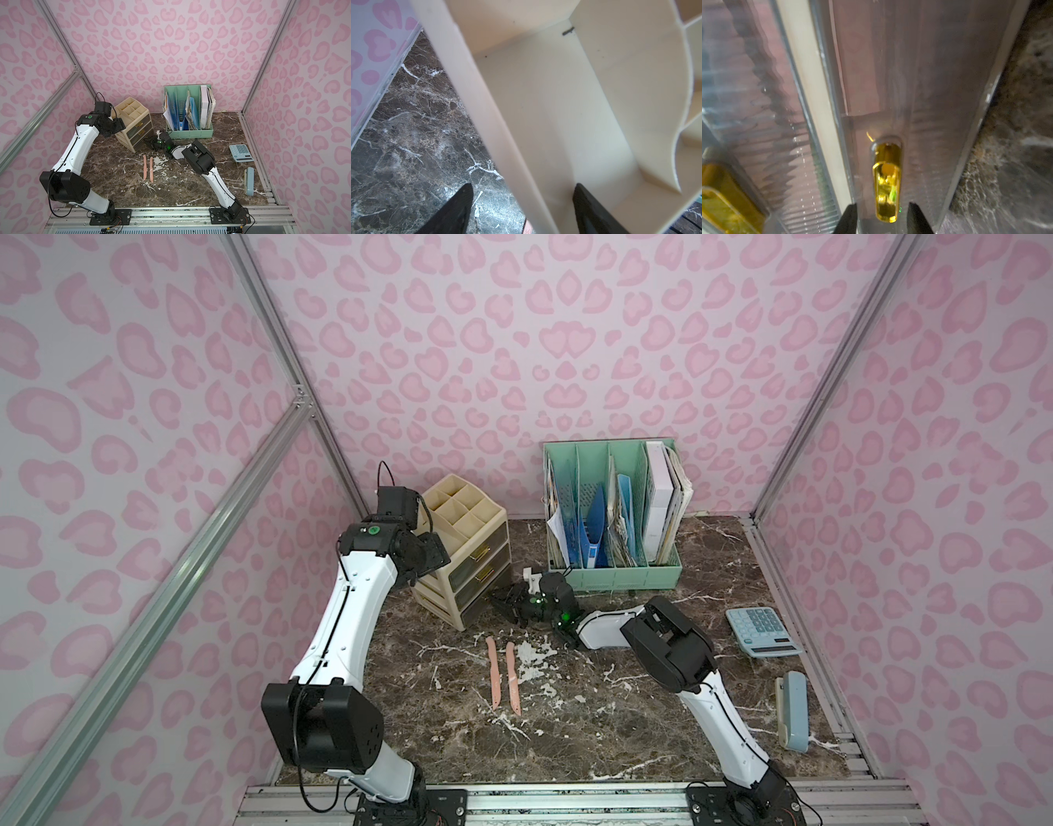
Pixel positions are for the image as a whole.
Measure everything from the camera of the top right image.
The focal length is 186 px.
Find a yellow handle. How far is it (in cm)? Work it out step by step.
Pixel: (887, 182)
Edges: (874, 182), (900, 182)
Size in the image = 900 - 874 = 26 px
True size ≈ 1.2 cm
Depth = focal length × true size / size in the image = 186 × 1.2 / 26 = 8.6 cm
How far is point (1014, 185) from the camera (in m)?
0.092
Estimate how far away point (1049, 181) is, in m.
0.075
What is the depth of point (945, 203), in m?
0.142
